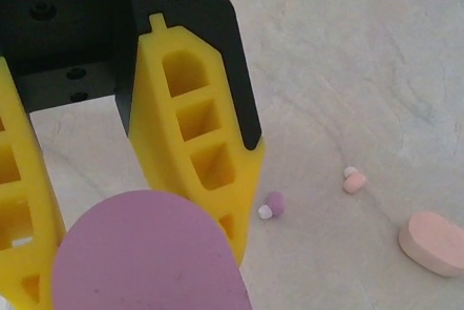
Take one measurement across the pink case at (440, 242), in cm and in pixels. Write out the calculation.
True span ≈ 4.3 cm
Opposite edges: (425, 267), (452, 223)
Span in pixels = sqrt((452 - 425)^2 + (267 - 223)^2) = 52 px
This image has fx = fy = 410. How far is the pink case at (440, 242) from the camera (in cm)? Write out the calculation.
Depth = focal length * true span / span in pixels = 410 * 4.3 / 52 = 33.9 cm
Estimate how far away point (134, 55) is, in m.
0.104
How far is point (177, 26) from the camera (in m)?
0.098
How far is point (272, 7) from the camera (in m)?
0.526
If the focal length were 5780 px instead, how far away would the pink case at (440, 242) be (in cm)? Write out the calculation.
Depth = focal length * true span / span in pixels = 5780 * 4.3 / 52 = 478.0 cm
